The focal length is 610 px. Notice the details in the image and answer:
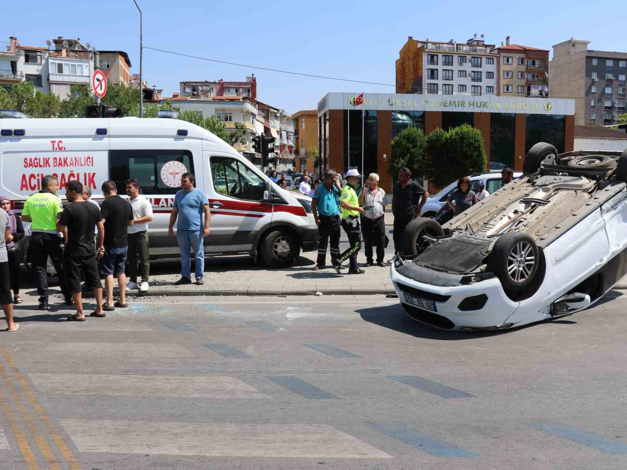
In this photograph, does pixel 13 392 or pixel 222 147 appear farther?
pixel 222 147

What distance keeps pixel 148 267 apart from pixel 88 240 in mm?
1591

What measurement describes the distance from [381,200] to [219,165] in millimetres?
3038

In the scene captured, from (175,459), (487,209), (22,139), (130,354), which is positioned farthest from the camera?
(22,139)

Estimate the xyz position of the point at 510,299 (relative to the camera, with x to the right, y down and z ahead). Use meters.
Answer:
(2.12, 0.69, 6.61)

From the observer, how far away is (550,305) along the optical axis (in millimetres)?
7128

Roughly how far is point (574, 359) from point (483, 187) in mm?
8426

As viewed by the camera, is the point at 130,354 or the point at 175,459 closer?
the point at 175,459

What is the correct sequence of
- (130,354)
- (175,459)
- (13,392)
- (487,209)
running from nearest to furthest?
(175,459) < (13,392) < (130,354) < (487,209)

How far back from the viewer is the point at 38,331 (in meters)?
7.32

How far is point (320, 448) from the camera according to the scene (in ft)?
13.1

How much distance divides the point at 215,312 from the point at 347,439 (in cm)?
449

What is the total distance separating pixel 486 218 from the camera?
7.86 metres

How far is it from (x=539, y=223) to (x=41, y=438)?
5671 mm

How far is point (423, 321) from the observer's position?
7.18 meters

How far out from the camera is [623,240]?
7.54 meters

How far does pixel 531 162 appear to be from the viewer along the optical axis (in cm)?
909

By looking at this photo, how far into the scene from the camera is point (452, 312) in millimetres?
6621

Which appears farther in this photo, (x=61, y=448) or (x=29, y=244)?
(x=29, y=244)

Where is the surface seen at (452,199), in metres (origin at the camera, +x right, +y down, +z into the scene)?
(2.78, -0.70, 12.28)

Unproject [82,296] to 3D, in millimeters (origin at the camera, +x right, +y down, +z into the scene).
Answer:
(-3545, 946, 9483)

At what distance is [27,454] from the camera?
3908mm

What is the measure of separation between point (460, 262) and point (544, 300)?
1.05m
